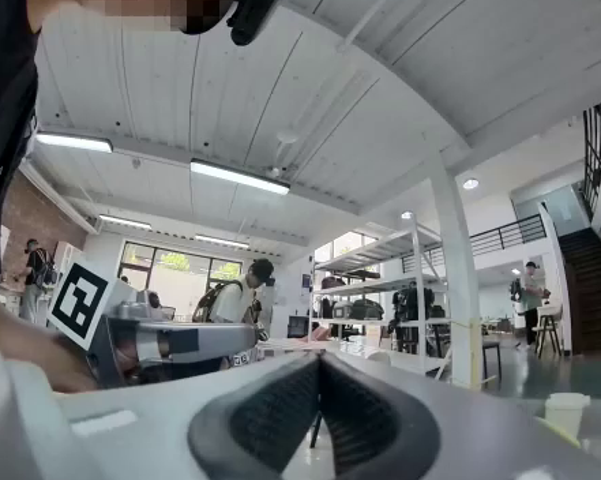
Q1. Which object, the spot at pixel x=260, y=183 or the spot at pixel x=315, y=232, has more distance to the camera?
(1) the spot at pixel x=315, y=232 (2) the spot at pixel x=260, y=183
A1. 1

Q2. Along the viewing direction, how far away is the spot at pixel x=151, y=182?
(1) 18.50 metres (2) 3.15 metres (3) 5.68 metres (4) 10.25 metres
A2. 2

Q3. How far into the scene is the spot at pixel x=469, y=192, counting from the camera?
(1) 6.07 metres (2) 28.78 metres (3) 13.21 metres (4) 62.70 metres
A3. 1

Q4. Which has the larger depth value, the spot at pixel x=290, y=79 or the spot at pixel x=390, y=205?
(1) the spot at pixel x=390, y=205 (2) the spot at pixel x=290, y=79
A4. 1

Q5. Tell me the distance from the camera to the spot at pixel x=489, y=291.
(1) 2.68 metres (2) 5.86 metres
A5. 2

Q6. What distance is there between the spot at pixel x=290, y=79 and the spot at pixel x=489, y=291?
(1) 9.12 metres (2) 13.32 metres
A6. 1

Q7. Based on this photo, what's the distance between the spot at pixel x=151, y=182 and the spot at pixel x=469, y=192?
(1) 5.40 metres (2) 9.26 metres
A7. 2

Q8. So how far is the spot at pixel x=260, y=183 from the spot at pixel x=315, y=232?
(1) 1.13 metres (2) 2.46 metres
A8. 2

